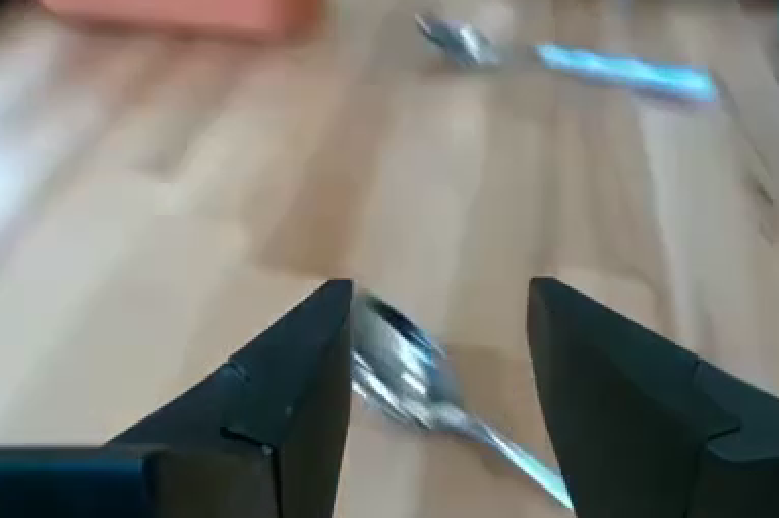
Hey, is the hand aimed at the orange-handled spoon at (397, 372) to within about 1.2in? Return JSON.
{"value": false}
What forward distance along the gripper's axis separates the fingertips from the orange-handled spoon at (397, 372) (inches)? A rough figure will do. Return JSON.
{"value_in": 3}
